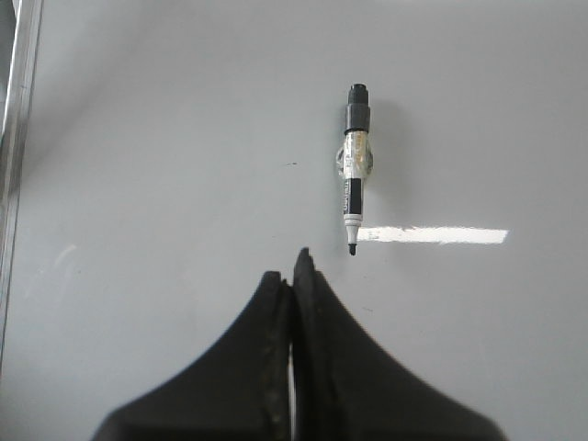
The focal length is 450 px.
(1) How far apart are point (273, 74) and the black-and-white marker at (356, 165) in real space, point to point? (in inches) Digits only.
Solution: 4.5
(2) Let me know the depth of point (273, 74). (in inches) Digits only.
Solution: 15.4
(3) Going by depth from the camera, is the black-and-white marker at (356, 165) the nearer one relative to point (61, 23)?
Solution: Yes.
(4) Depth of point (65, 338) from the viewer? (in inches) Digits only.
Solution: 14.3
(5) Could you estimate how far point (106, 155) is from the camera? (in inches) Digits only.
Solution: 15.2
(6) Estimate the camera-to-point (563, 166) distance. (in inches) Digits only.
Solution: 14.3
